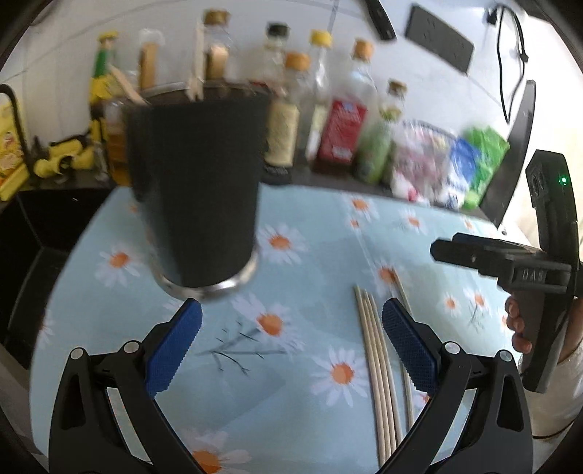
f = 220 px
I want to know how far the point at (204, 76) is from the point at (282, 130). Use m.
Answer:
approximately 0.127 metres
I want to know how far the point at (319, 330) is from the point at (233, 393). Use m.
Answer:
approximately 0.092 metres
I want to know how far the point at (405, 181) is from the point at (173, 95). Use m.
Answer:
approximately 0.381 metres
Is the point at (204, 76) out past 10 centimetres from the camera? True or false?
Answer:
true
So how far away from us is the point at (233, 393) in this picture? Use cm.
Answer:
approximately 13.3 centimetres
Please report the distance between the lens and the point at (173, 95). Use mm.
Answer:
approximately 141 millimetres
